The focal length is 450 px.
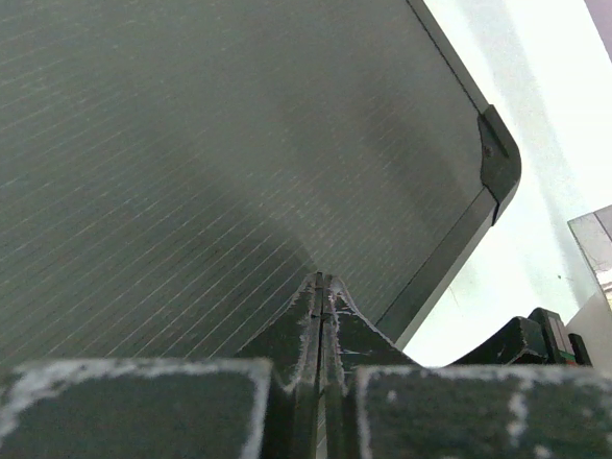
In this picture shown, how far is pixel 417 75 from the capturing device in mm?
210

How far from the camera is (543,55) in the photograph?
0.460 m

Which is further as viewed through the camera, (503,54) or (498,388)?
(503,54)

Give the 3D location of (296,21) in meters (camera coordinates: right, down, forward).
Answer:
(-0.003, -0.081, 0.175)

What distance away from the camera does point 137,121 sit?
134 millimetres

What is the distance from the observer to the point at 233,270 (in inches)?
5.49

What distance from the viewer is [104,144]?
0.128 m

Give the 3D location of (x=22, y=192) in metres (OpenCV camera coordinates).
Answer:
(-0.071, -0.009, 0.116)

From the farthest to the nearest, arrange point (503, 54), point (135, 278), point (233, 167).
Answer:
point (503, 54) > point (233, 167) > point (135, 278)

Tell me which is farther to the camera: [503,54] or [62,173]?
[503,54]

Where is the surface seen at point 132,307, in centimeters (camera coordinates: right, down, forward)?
(-4.6, 2.1, 12.3)

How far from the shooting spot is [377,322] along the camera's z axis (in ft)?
0.532

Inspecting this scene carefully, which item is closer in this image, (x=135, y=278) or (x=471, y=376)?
(x=471, y=376)

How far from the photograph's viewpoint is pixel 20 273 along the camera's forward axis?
0.112 m

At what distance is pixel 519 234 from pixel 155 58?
0.335 m

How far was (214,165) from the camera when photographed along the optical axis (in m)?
0.144

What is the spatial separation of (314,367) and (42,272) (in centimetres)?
7.8

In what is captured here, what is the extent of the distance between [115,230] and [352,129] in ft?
0.322

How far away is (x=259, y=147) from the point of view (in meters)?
0.154

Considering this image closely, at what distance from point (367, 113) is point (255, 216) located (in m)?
0.072

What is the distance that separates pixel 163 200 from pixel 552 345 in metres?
0.151

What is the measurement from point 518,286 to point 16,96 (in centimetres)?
35.8

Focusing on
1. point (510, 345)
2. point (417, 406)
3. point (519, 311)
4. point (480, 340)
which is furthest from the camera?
point (519, 311)
